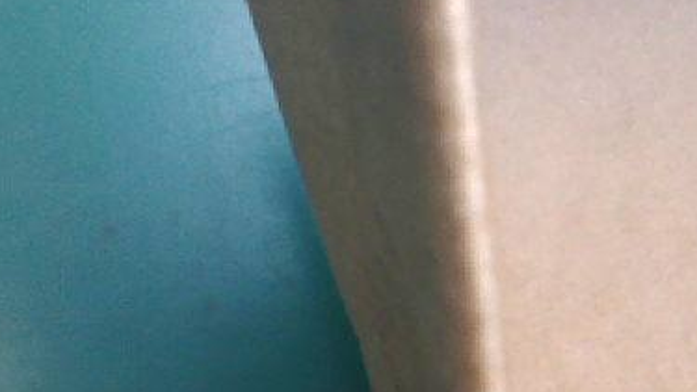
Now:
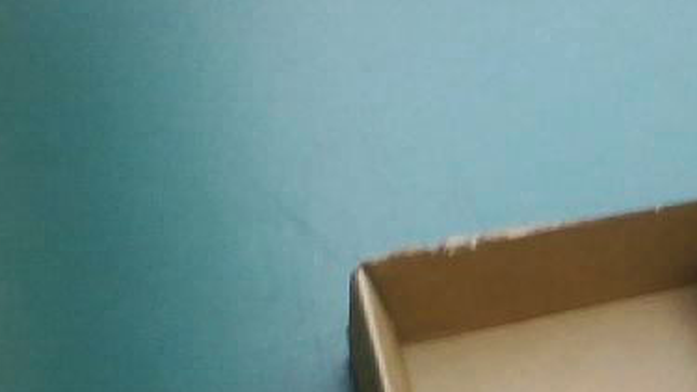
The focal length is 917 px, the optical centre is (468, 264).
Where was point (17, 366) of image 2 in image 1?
out of view
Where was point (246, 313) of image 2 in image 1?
[195, 10]
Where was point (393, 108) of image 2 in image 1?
out of view
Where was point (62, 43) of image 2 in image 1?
out of view
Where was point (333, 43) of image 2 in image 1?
out of view
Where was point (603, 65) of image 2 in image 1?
out of view
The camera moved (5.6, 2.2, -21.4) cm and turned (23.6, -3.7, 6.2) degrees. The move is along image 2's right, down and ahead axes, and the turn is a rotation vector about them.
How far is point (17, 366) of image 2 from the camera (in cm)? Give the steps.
Match in image 1: out of view, so can't triangulate
Depth ≈ 46.6 cm
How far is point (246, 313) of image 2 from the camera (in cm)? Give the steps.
Match in image 1: (195, 10)
Lens distortion: small
Without the rotation = (195, 10) rotated by (-23.6, 3.7, -6.2) degrees = (259, 422)
Disparity in y = 422 - 313 = 109 px
Pixels from centre = 422 - 264 = 158 px
Depth = (focal length * move down - pixels from centre * move ahead) / disparity = (917 * 2.2 - 158 * (-21.4)) / 109 = (2017.4 - (-3381.2)) / 109 = 5398.6 / 109 = 49.5 cm
